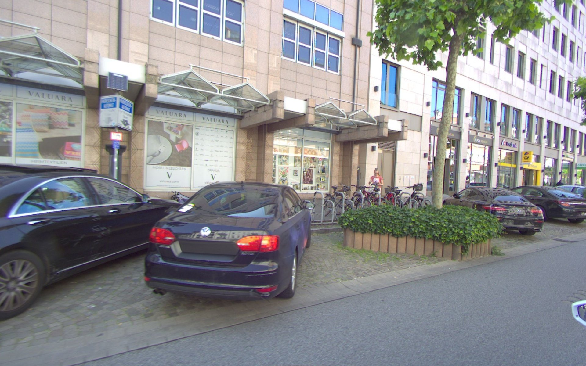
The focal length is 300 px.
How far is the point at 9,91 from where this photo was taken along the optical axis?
30.0 ft

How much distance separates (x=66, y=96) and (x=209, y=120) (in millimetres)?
4759

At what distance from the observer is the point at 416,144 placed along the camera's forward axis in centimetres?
1988

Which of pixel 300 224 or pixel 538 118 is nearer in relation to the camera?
pixel 300 224

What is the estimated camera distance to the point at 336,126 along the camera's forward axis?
50.9 ft

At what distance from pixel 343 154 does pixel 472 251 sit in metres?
10.9

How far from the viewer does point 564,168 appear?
35.7m

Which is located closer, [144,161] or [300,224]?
[300,224]

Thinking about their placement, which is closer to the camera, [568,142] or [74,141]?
[74,141]

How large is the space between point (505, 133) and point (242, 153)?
25.1m

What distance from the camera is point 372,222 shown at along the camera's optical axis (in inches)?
260

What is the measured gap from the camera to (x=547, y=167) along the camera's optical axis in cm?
3290

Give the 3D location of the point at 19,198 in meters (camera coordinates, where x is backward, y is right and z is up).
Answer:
(-3.32, -3.05, -0.14)

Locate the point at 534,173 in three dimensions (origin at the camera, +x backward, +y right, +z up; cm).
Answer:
(-3073, 2449, 117)

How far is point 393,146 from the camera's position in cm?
1883

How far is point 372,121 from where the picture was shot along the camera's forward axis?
13335 millimetres

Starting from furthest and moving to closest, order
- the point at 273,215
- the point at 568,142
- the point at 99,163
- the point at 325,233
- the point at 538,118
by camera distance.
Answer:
1. the point at 568,142
2. the point at 538,118
3. the point at 99,163
4. the point at 325,233
5. the point at 273,215

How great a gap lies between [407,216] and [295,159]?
9.70 m

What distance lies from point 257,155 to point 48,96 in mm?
7723

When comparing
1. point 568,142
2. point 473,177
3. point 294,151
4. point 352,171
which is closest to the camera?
point 294,151

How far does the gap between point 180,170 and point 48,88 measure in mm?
4782

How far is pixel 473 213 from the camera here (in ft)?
22.1

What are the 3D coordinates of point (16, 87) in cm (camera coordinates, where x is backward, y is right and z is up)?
(-924, -859, 290)
